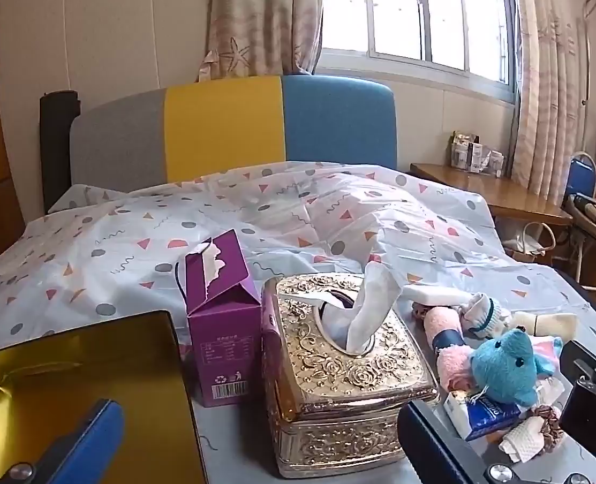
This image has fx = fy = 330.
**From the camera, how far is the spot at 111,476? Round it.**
0.19 m.

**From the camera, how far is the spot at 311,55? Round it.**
1.07 m.

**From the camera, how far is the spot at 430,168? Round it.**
1.28 m.

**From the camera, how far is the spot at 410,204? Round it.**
0.70 m.

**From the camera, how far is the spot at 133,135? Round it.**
0.96 m.

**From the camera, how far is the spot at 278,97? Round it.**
0.99 m.

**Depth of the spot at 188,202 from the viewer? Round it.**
0.82 m.

